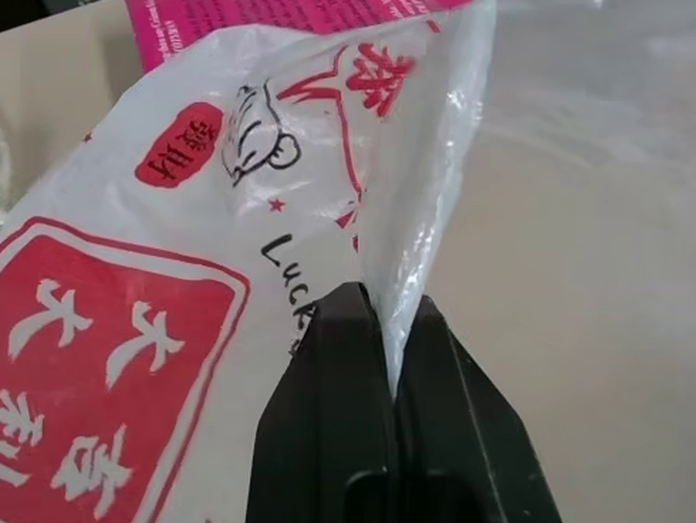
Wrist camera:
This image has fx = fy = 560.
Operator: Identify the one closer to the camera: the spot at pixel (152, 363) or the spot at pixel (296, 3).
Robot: the spot at pixel (152, 363)
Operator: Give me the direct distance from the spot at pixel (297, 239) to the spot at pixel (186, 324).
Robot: about 1.3 inches
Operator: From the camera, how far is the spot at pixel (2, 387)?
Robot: about 5.3 inches
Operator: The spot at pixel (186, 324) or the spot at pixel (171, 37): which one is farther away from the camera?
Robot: the spot at pixel (171, 37)
